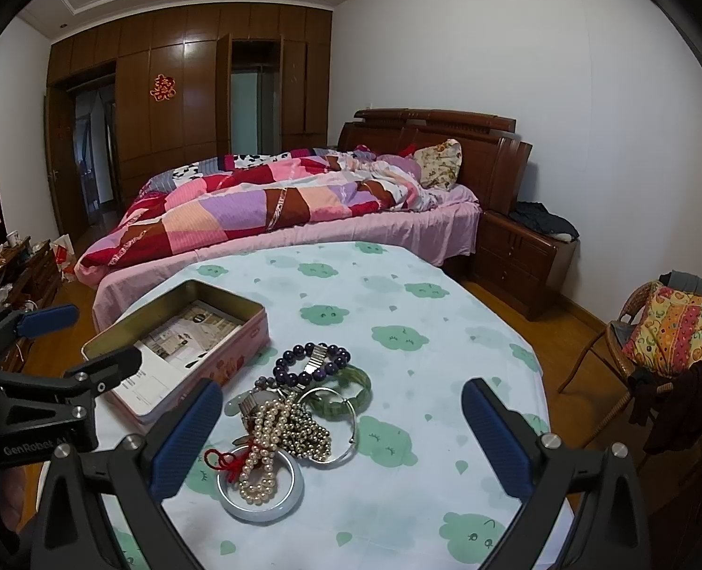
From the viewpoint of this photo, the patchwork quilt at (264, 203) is three feet away.
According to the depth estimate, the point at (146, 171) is eight feet from the camera.
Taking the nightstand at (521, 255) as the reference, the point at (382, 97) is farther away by four feet.
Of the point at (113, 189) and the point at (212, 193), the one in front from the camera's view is the point at (212, 193).
